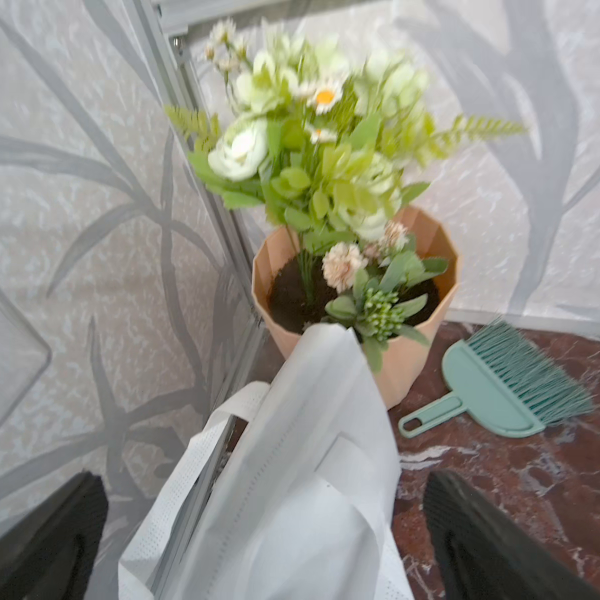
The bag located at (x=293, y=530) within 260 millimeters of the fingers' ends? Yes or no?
yes

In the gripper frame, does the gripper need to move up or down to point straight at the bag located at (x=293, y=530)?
down

